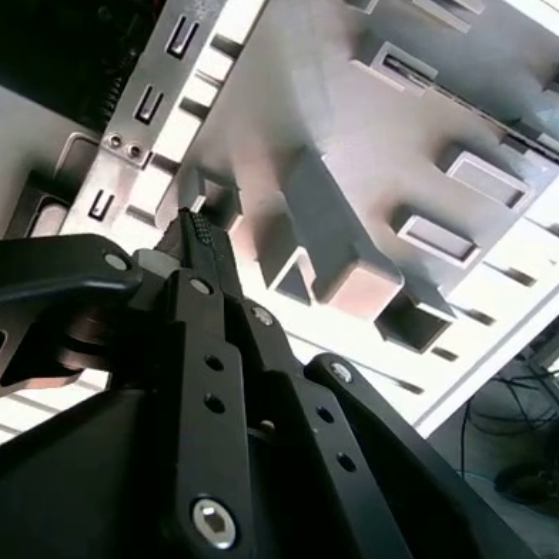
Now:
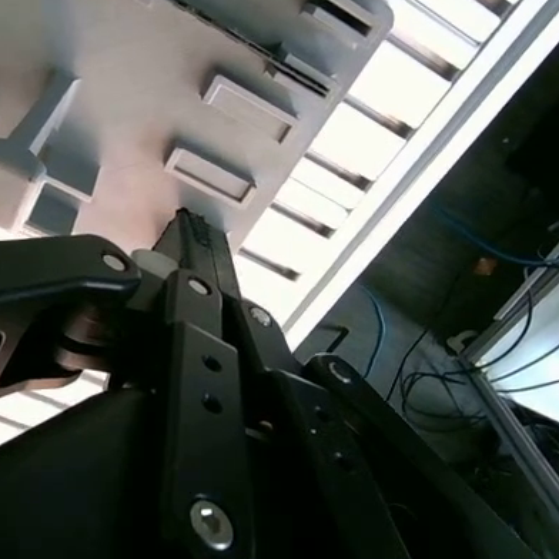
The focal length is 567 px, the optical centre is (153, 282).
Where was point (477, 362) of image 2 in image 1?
[549, 368]
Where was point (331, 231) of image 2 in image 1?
[532, 281]
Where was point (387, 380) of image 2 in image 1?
hidden
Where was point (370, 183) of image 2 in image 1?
out of view
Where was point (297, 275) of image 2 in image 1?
[493, 322]
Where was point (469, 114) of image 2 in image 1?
out of view
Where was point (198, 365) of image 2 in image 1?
on the gripper
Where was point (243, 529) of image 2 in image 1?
on the gripper
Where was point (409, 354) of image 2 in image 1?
hidden
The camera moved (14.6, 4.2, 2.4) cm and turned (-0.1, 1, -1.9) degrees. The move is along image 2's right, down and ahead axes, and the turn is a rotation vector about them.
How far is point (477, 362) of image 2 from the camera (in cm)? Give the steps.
Match in image 1: (549, 368)
Lens distortion: too large to triangulate
Depth ≈ 132.5 cm
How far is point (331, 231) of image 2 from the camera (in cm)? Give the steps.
Match in image 1: (532, 281)
Lens distortion: small
With the camera's turn undone = (532, 281) rotated by (0.1, -1, 1.9) degrees = (518, 292)
Shift in x = 518 − 331 = 187 px
Pixels from centre = 518 − 153 = 365 px
Depth = (focal length × move right − pixels from centre × move ahead) ÷ shift = (567 × 14.6 − 365 × 2.4) ÷ 187 = (8278.2 − 876) ÷ 187 = 7402.2 ÷ 187 = 39.6 cm
